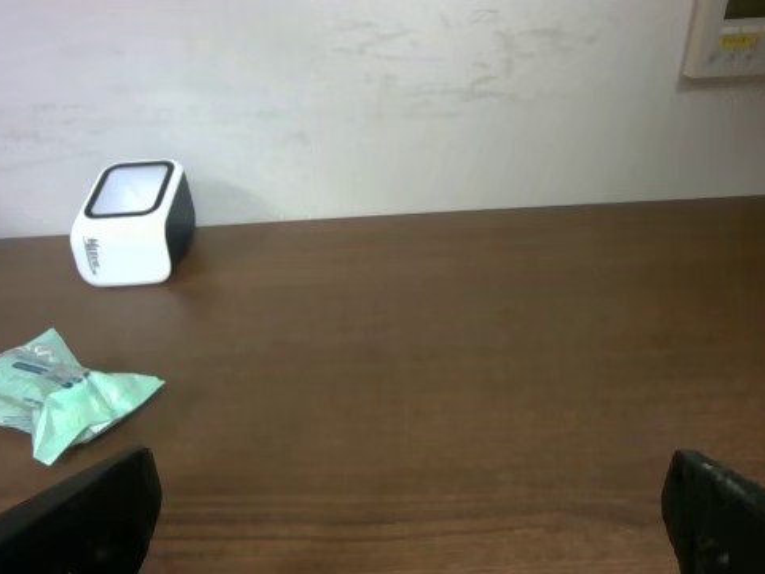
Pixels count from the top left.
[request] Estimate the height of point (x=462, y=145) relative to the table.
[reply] roughly 3.2 inches
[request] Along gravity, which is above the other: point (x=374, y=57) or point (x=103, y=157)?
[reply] point (x=374, y=57)
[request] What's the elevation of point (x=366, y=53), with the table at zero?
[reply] roughly 7.2 inches
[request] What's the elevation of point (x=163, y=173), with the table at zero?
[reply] roughly 3.4 inches
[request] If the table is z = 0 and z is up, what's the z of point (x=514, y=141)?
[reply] roughly 3.2 inches
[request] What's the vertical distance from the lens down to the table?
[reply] roughly 9.7 inches
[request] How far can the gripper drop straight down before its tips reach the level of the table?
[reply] roughly 6.6 inches
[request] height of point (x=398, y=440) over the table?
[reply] roughly 0.0 inches
